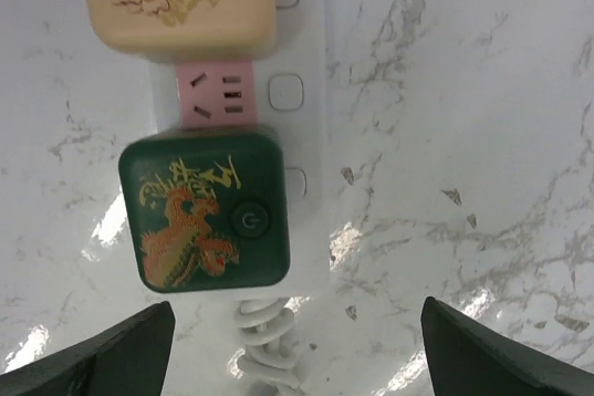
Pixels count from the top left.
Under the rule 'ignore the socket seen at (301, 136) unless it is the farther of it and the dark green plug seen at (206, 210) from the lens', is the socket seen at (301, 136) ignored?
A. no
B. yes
A
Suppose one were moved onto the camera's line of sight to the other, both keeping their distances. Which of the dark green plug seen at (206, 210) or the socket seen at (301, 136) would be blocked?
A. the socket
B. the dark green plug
A
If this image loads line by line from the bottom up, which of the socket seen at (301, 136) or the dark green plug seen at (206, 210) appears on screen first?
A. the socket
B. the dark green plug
B
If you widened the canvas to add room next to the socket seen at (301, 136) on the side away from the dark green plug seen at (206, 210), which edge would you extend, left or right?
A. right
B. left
A
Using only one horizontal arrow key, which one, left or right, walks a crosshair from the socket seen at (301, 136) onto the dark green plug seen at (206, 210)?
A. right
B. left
B
